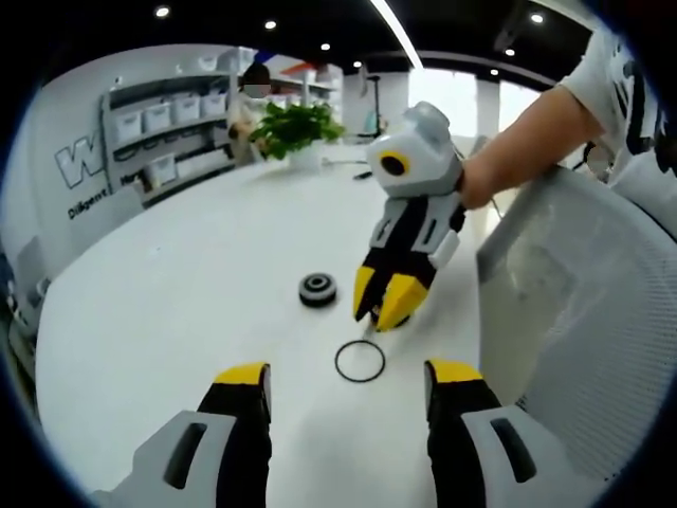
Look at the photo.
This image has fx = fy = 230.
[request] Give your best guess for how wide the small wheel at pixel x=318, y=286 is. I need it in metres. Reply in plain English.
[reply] Width-wise, the small wheel at pixel x=318, y=286 comes in at 0.041 metres.
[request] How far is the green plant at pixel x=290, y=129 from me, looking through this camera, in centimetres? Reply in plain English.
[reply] The distance from the camera to the green plant at pixel x=290, y=129 is 71.1 centimetres.
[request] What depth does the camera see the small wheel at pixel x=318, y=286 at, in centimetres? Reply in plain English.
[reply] The distance from the camera to the small wheel at pixel x=318, y=286 is 23.9 centimetres.
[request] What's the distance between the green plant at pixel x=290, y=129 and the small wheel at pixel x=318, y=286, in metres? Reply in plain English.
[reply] The Euclidean distance from the green plant at pixel x=290, y=129 to the small wheel at pixel x=318, y=286 measures 0.714 metres.
